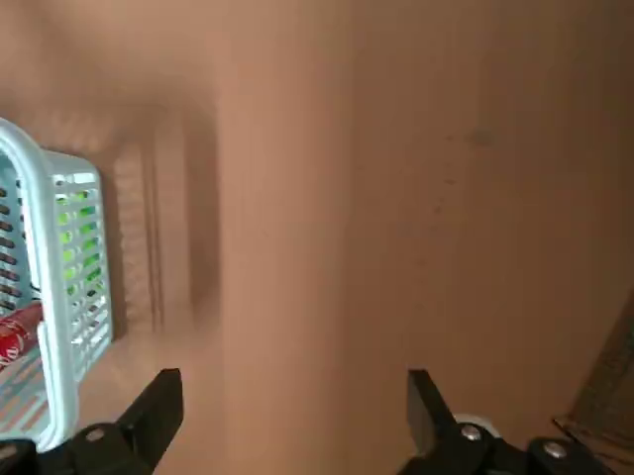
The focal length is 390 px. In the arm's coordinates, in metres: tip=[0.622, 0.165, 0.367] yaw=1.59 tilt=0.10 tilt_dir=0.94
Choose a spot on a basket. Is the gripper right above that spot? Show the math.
Basket: pixel (53, 259)
Where the gripper would land: (291, 233)
Error right in the image ≈ -0.203 m
Error up in the image ≈ 0.008 m (measured in the arm's xy plane; from this camera angle, the point appears below the landing spot)
Image right, in the arm's axes = (cos(yaw), sin(yaw)) = (cos(1.59), sin(1.59)) = (-0.019, 1.000)
Image up, in the arm's axes = (-sin(yaw), cos(yaw)) = (-1.000, -0.019)
Move = error right × image right + error up × image up = -0.203 × (-0.019, 1.000) + 0.008 × (-1.000, -0.019) = (-0.004, -0.203) m
New position = tip + move = (0.622, 0.165) + (-0.004, -0.203) = (0.618, -0.038) m
Length of the move = √((-0.004)² + (-0.203)²) = 0.203 m
Lined up (within 0.02 m)? 0.203 ≥ 0.02, so no
